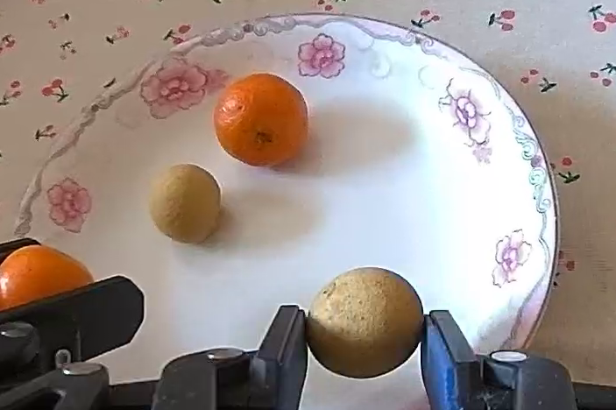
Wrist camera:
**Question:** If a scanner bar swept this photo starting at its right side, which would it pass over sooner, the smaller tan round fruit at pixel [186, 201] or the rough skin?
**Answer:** the rough skin

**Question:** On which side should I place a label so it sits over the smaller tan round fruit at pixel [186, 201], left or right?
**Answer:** left

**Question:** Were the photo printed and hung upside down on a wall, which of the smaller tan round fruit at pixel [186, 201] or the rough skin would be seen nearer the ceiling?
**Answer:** the rough skin

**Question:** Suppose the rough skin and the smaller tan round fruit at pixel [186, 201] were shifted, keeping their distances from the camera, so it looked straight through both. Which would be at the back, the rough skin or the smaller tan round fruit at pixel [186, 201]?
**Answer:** the smaller tan round fruit

